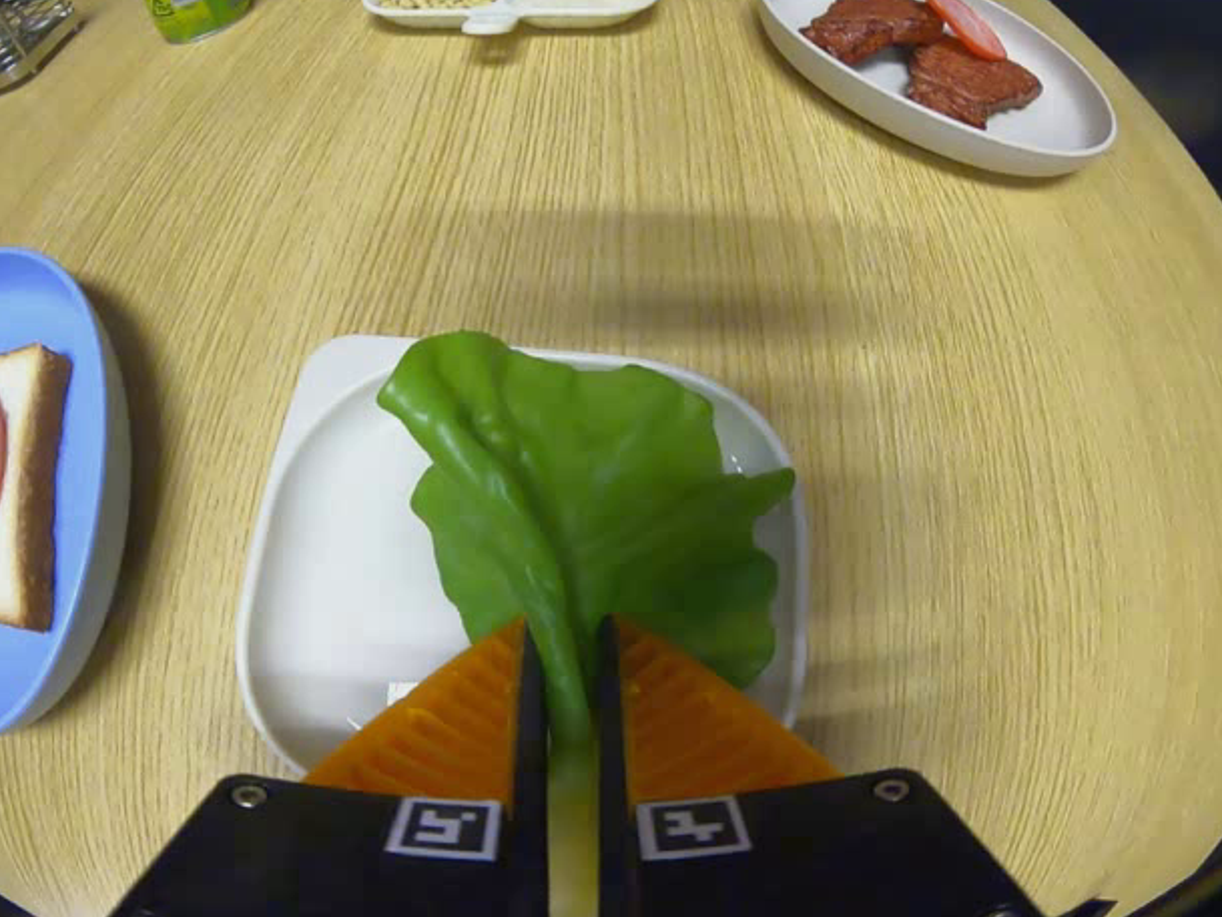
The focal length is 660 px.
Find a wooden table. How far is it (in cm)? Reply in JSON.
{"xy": [677, 199], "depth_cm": 23.1}
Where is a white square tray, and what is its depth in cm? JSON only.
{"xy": [326, 558], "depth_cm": 16.2}
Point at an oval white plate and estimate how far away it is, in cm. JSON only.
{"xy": [1038, 129], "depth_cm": 24.8}
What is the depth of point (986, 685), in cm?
13.9
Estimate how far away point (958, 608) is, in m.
0.152
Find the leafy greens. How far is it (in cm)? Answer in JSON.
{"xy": [586, 500], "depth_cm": 14.9}
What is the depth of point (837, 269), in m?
0.214
